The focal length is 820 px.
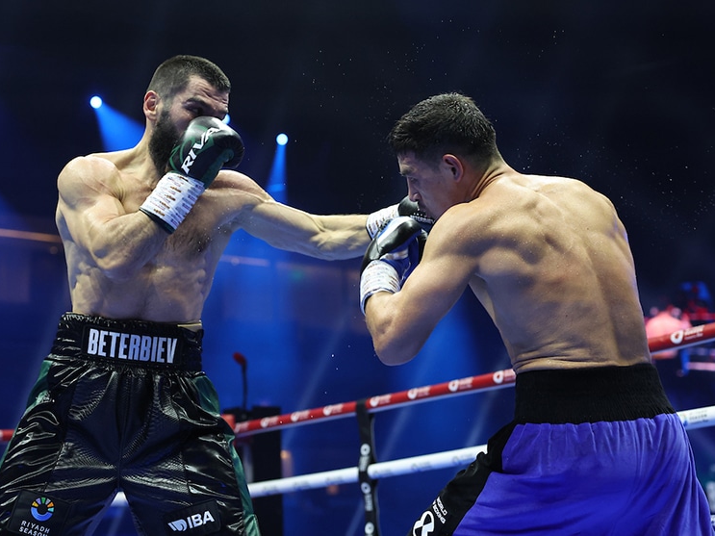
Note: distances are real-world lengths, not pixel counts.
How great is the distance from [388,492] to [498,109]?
4278 mm

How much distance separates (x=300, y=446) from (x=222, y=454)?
795cm

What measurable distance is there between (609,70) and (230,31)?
12.4 feet

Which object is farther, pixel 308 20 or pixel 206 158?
pixel 308 20

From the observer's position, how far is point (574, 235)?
164 centimetres

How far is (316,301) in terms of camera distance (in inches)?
397

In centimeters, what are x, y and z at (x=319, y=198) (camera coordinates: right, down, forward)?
(-42, -77, 922)

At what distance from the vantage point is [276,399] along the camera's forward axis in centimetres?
940

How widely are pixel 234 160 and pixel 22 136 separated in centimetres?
613

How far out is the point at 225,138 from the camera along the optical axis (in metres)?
2.28

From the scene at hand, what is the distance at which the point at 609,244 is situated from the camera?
1.66 metres

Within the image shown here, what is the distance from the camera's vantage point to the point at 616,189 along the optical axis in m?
9.12

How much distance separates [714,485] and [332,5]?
5.51m

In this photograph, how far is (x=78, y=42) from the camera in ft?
23.6

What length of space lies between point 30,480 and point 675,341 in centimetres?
178

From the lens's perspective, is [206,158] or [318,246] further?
[318,246]

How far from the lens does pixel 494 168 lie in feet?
5.90

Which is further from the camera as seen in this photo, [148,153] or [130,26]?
[130,26]

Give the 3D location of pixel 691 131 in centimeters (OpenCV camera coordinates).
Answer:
(349, -143, 866)

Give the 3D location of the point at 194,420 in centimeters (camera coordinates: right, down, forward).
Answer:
(-43, 40, 219)

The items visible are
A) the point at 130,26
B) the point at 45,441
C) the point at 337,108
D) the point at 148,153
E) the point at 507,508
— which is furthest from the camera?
the point at 337,108

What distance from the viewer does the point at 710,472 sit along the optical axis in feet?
26.3

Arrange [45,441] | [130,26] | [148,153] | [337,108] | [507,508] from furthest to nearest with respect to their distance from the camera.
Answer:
[337,108]
[130,26]
[148,153]
[45,441]
[507,508]
